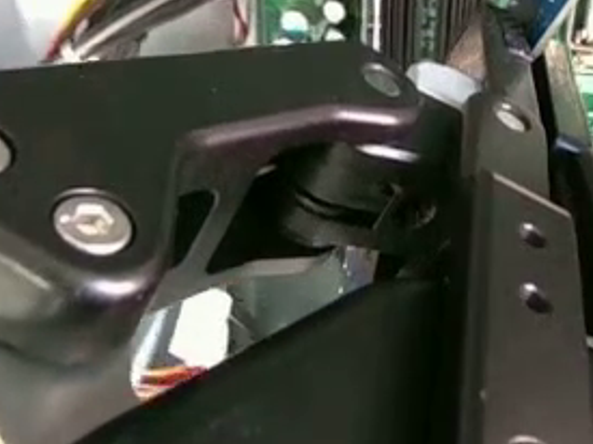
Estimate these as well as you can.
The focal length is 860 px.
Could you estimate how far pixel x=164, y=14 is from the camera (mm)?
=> 208 millimeters
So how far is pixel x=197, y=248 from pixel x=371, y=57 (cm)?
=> 3.9 centimeters
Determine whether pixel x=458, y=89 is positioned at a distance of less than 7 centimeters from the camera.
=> No
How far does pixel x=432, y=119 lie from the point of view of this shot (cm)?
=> 12.4 centimeters
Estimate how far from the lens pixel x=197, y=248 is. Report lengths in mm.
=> 102 millimeters
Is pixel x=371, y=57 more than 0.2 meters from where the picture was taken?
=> No
